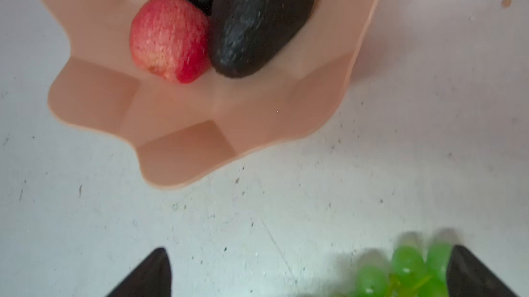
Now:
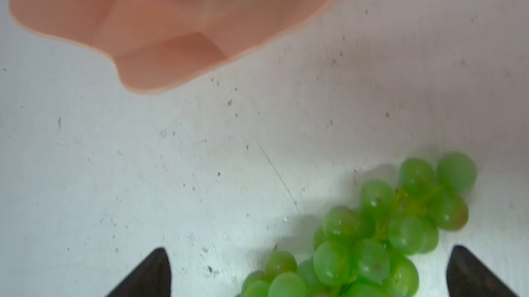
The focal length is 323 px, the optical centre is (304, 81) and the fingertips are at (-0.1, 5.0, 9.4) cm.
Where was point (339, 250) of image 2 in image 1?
out of view
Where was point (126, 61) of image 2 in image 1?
[146, 151]
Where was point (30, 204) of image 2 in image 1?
[48, 268]
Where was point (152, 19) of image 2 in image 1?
[169, 104]
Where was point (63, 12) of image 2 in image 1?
[93, 102]
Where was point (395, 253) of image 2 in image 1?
out of view
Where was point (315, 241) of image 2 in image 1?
out of view
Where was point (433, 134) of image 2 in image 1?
[423, 221]
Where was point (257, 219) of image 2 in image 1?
[260, 296]
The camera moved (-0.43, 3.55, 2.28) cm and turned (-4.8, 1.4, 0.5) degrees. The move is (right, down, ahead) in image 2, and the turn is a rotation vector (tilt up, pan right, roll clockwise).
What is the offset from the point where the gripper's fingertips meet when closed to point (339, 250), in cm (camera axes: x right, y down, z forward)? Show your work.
In image 1: out of view, so can't triangulate
Depth ~ 15.2 cm
Right of the camera ~ 1.7 cm
Down from the camera ~ 7.5 cm
Offset = (right, down, depth) - fingertips = (1.7, 7.5, 15.2) - (-0.1, 5.0, 9.4) = (1.8, 2.5, 5.8) cm
Between the fingers? no
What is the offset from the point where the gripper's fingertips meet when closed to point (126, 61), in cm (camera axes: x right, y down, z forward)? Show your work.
In image 1: (146, 151)
Lens distortion: small, but non-square pixels can throw off triangulation
Depth ~ 17.7 cm
Right of the camera = (x - centre x) * depth / focal length = (126 - 304) * 17.7 / 323 = -9.8 cm
Down from the camera = (y - centre y) * depth / focal length = (61 - 81) * 17.7 / 323 = -1.1 cm
Offset = (right, down, depth) - fingertips = (-9.8, -1.1, 17.7) - (-0.1, 5.0, 9.4) = (-9.7, -6.1, 8.3) cm
Between the fingers? no
